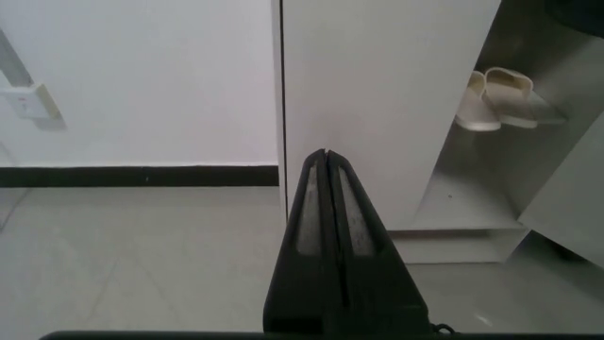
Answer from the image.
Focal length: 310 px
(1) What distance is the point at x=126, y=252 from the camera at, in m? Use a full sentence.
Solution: The camera sees the point at x=126, y=252 at a depth of 0.834 metres.
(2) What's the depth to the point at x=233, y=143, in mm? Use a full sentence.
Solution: Seen from the camera, the point at x=233, y=143 lies at a depth of 906 millimetres.
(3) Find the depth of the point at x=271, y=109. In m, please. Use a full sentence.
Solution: The point at x=271, y=109 appears at a camera distance of 0.806 metres.
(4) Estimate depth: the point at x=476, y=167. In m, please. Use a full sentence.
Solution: Measured from the camera, the point at x=476, y=167 is 0.846 metres away.
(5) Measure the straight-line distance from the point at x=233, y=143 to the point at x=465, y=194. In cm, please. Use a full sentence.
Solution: In the real scene, the point at x=233, y=143 and the point at x=465, y=194 are separated by 64.2 centimetres, point to point.
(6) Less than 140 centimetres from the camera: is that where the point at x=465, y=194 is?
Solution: Yes
